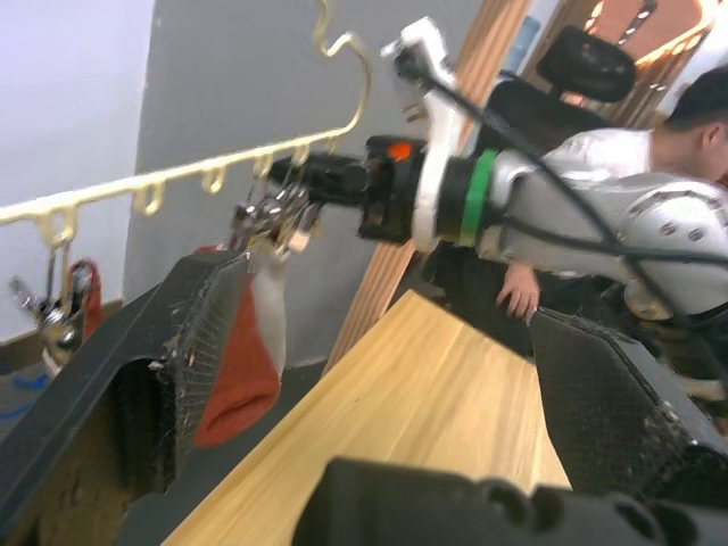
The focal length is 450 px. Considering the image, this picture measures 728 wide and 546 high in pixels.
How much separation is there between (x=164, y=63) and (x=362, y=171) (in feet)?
2.768

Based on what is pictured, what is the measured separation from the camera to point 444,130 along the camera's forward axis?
24.5 cm

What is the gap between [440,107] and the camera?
0.786 ft

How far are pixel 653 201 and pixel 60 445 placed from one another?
0.826 ft

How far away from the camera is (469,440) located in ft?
1.567

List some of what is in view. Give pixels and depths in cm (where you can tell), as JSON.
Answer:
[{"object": "dark chair", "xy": [587, 64]}, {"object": "person", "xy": [638, 147], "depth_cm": 97.0}, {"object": "pale sock", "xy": [271, 323]}]

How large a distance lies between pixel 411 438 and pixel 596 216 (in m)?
0.317

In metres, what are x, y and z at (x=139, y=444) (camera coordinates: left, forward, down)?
(0.033, 0.067, 0.025)

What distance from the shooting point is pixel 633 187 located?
0.736 ft

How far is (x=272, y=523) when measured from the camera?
0.361 m

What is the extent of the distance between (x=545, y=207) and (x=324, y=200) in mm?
122

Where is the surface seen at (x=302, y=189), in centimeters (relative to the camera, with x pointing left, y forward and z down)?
(3.2, 25.2, -4.9)

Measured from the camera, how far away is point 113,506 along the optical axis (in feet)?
0.214

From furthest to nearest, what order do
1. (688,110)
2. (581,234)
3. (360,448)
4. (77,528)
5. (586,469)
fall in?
(688,110) → (360,448) → (581,234) → (586,469) → (77,528)

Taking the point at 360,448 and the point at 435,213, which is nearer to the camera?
the point at 435,213

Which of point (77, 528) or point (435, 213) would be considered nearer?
point (77, 528)

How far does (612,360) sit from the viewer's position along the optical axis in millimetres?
78

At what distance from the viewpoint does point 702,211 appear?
21.2cm
